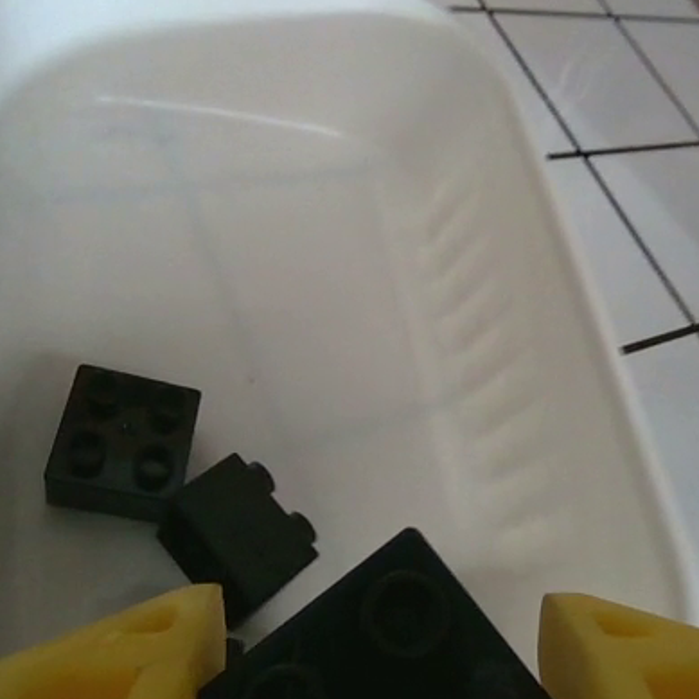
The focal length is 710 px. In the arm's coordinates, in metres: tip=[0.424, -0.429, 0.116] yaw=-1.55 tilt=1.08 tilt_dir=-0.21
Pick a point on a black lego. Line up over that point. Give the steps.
Black lego: at (398, 663)
Where the gripper would land: (377, 629)
Offset right in the image: about -0.003 m
Offset up in the image: about -0.007 m
Image right, in the arm's axes = (cos(yaw), sin(yaw)) = (cos(-1.55), sin(-1.55)) = (0.021, -1.000)
Image up, in the arm's axes = (-sin(yaw), cos(yaw)) = (1.000, 0.021)
Move = offset right * image right + offset up * image up = -0.003 * (0.021, -1.000) + (-0.007) * (1.000, 0.021) = (-0.007, 0.003) m
Target = tip + move = (0.424, -0.429) + (-0.007, 0.003) = (0.417, -0.426) m
Distance to move = sqrt((-0.007)^2 + 0.003^2) = 0.008 m
Already lined up (within 0.02 m)? 0.008 < 0.02, so yes
